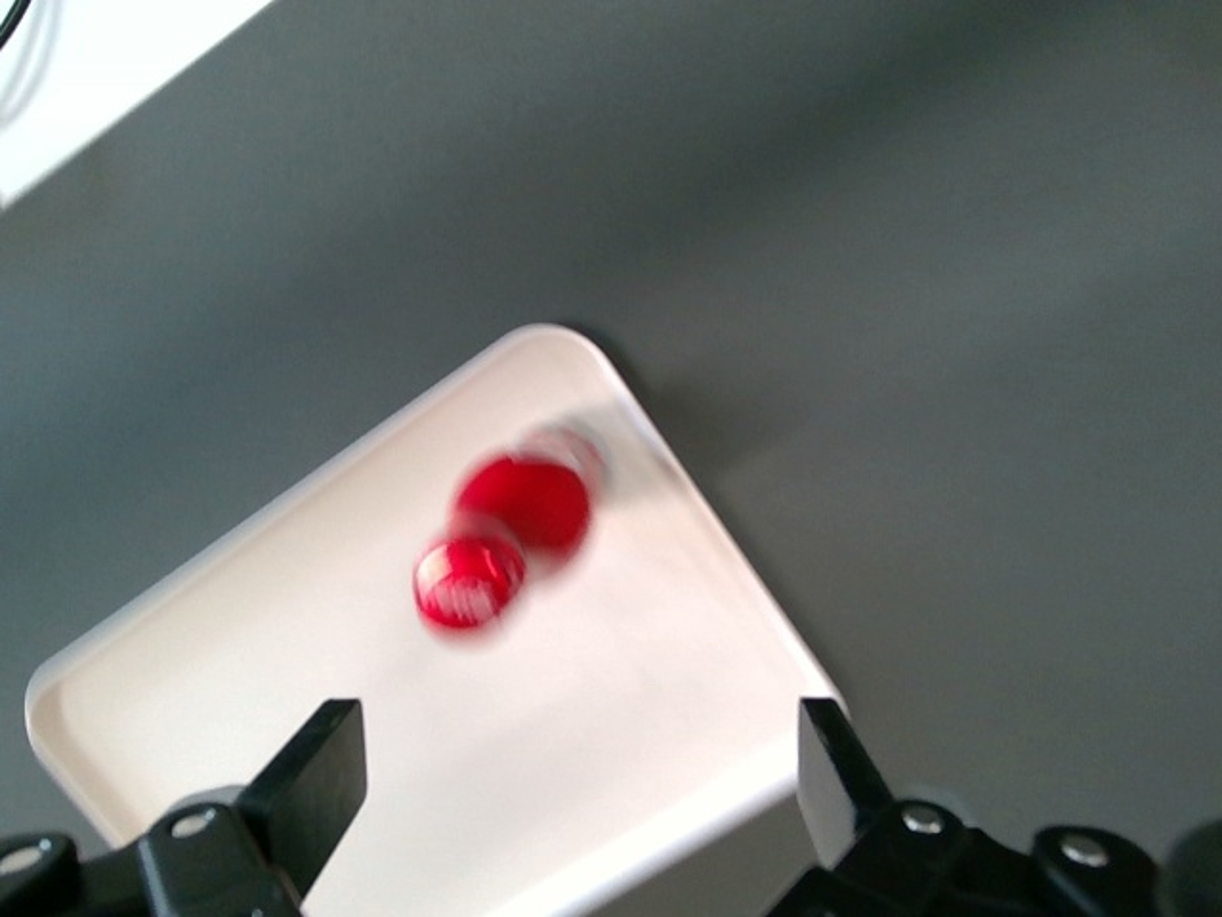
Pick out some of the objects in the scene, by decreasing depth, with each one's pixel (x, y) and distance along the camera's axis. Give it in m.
1. white tray: [636, 707]; 0.383 m
2. red plastic bottle: [527, 509]; 0.250 m

